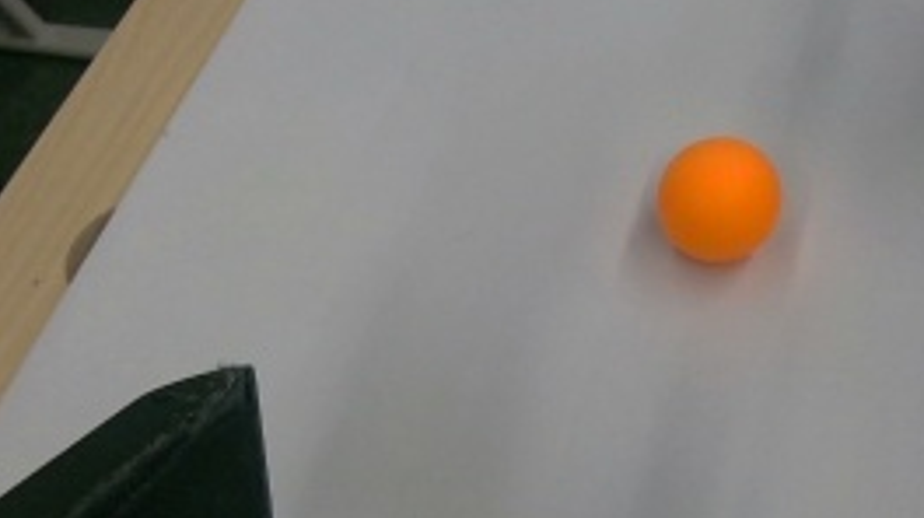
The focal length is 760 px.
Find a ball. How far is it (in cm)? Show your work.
Pixel: (719, 197)
Opposite edges: (719, 138), (719, 267)
Size in pixels = 267 − 138 = 129 px
Real size ≈ 4.1 cm
Distance = focal length × real size / size in pixels = 760 × 4.1 / 129 = 24.2 cm
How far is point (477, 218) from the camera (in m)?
0.29
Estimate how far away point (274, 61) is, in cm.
34.7
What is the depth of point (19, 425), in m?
0.28
